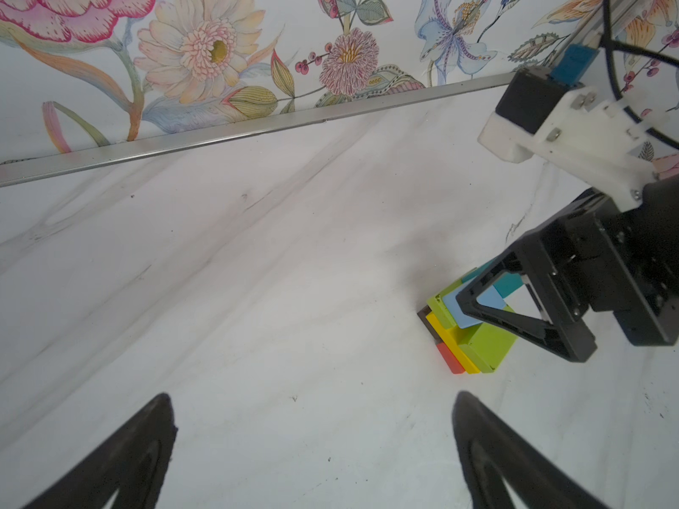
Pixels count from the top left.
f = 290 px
**Question:** how far is point column 407, row 334 from point column 470, row 93 in real life
I need it in mm.
**Answer:** About 388 millimetres

**Question:** From this vantage point, how far off is point column 470, row 93, in mm?
**Answer:** About 474 millimetres

**Question:** Distance between point column 385, row 147 and point column 509, row 94 please
I need it in mm.
**Answer:** About 214 millimetres

**Question:** whats closer to the camera point column 407, row 334 or point column 385, row 147
**Answer:** Point column 407, row 334

**Question:** Say whether point column 584, row 110 is located less than 86 millimetres from the camera that shot this. Answer yes or no.
**Answer:** No

**Question:** Which one is farther, camera-wise: point column 24, row 328 or point column 509, row 94?
**Answer:** Point column 24, row 328

